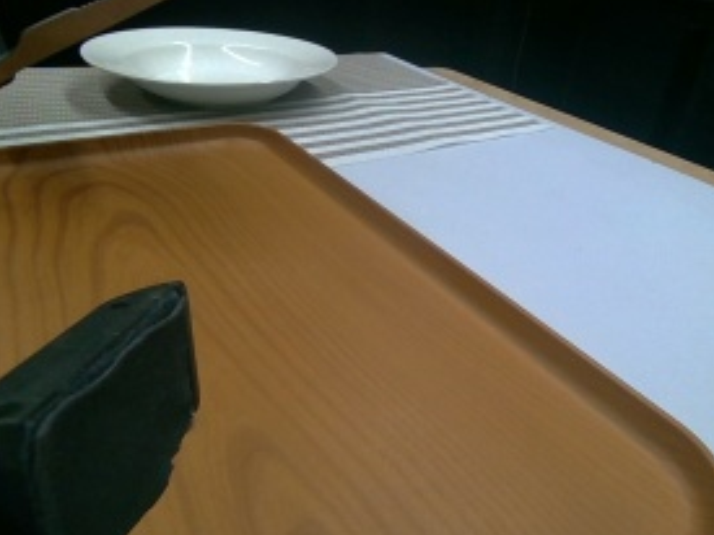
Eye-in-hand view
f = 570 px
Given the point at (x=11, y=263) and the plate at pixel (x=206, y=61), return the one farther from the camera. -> The plate at pixel (x=206, y=61).
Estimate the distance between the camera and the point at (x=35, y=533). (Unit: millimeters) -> About 57 millimetres.
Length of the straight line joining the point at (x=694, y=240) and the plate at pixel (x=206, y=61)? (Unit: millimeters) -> About 464 millimetres.
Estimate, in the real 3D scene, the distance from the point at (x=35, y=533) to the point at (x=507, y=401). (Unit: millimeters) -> About 175 millimetres.
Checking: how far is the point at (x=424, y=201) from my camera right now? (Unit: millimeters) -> About 359 millimetres.
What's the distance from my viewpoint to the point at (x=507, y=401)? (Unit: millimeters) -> About 206 millimetres.
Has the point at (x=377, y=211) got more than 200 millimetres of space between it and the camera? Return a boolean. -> True
